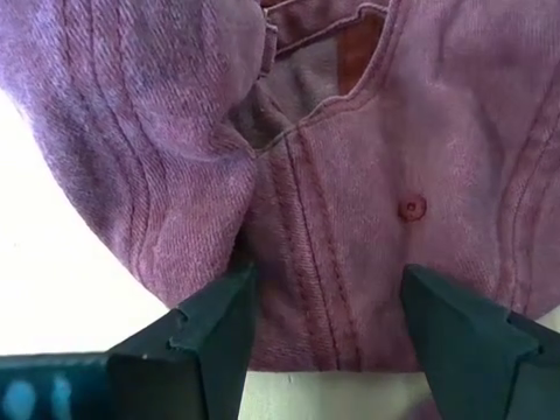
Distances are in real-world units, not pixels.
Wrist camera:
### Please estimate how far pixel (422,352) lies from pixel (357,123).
About 6.7 centimetres

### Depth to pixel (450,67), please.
About 10.9 centimetres

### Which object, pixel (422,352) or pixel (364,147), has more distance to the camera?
Pixel (364,147)

